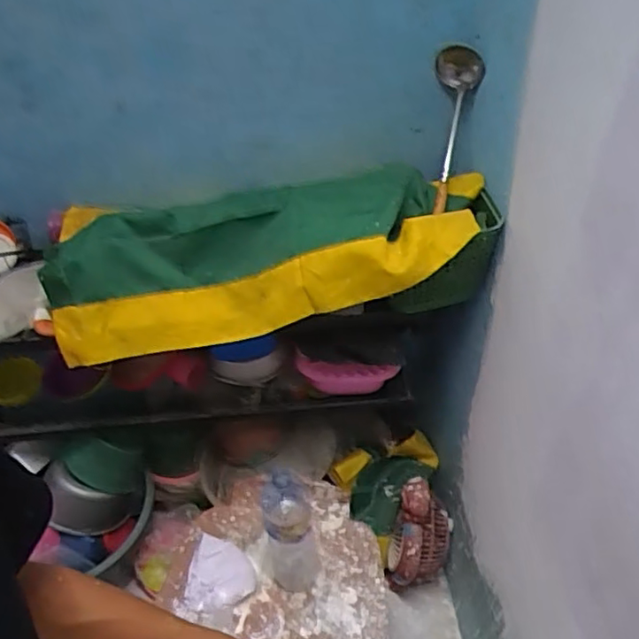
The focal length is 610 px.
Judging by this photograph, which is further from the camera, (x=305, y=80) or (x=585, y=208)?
(x=305, y=80)

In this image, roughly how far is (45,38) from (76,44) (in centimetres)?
4.9

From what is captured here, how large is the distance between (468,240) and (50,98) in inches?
30.68

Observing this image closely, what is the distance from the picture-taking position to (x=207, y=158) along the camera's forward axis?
50.67 inches

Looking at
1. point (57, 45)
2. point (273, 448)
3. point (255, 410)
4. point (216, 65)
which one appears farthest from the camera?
point (273, 448)

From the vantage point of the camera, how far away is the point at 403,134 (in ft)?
4.08

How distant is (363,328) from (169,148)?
0.54m

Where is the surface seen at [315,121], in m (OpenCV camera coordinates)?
(-0.008, -0.403, 1.251)

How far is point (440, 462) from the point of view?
151.8 centimetres

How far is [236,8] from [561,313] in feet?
2.45

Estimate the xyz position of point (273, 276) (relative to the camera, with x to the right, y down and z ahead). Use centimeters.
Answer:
(-7.9, -7.4, 106.5)

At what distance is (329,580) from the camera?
3.838 feet

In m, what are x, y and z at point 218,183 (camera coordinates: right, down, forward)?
(-0.215, -0.289, 1.305)

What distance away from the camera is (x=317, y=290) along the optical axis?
1022 millimetres

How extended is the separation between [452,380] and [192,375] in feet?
1.83

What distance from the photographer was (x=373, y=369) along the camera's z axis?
128.5cm

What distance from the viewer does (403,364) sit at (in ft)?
4.09

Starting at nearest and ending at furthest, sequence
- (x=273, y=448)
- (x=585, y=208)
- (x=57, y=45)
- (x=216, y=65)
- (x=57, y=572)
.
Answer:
(x=57, y=572) → (x=585, y=208) → (x=57, y=45) → (x=216, y=65) → (x=273, y=448)

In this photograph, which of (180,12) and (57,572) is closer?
(57,572)

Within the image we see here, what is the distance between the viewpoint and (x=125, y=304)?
110.4 cm

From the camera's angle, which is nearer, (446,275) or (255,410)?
(446,275)

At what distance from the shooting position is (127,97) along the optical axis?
115.1 cm

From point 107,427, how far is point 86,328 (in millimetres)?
334
